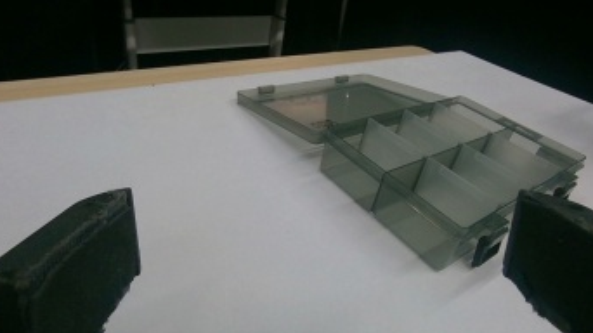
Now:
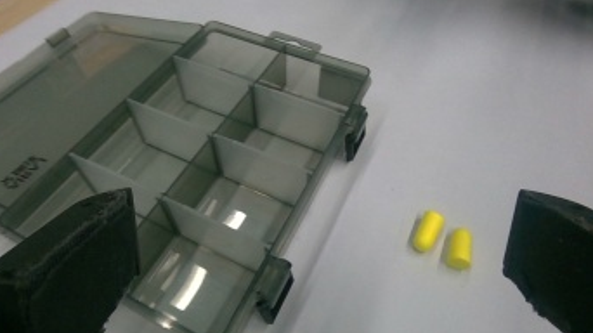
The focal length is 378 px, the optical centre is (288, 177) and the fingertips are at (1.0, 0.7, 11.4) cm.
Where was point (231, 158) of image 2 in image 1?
[466, 161]
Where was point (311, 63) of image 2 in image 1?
[532, 142]
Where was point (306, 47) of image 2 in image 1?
[529, 133]
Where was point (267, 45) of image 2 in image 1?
[499, 122]
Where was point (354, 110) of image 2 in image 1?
[566, 175]
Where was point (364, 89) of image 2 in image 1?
[577, 168]
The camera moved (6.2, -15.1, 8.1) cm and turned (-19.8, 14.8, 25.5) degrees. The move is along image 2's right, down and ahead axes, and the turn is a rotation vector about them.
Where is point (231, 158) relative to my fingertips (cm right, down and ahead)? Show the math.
Same point in image 1: (466, 161)
Lens distortion: small
Without the rotation = (466, 161) rotated by (19.8, -14.8, -25.5) degrees = (318, -25)
Disparity in y = -25 - 158 = -183 px
Pixels from centre = -25 - 177 = -202 px
Depth = (focal length * move down - pixels from centre * move ahead) / disparity = (378 * (-15.1) - (-202) * 8.1) / (-183) = (-5707.8 - (-1636.2)) / (-183) = -4071.6 / (-183) = 22.2 cm
Right of the camera = (x - centre x) * depth / focal length = (231 - 288) * 22.2 / 378 = -3.3 cm
Down from the camera = (y - centre y) * depth / focal length = (158 - 177) * 22.2 / 378 = -1.1 cm
From the fingertips = (right, down, depth) - fingertips = (-3.3, -1.1, 22.2) - (1.0, 0.7, 11.4) = (-4.3, -1.8, 10.8) cm
If I closed now, would that point be between the fingertips? no
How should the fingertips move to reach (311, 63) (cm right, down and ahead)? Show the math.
Same point in image 1: (532, 142)
Lens distortion: small
Without the rotation = (532, 142) rotated by (19.8, -14.8, -25.5) degrees = (369, -71)
Disparity in y = -71 - 63 = -134 px
Pixels from centre = -71 - 177 = -248 px
Depth = (focal length * move down - pixels from centre * move ahead) / disparity = (378 * (-15.1) - (-248) * 8.1) / (-134) = (-5707.8 - (-2008.8)) / (-134) = -3699 / (-134) = 27.6 cm
Right of the camera = (x - centre x) * depth / focal length = (311 - 288) * 27.6 / 378 = 1.7 cm
Down from the camera = (y - centre y) * depth / focal length = (63 - 177) * 27.6 / 378 = -8.3 cm
From the fingertips = (right, down, depth) - fingertips = (1.7, -8.3, 27.6) - (1.0, 0.7, 11.4) = (0.7, -9.0, 16.2) cm
If I closed now, would that point be between the fingertips? no
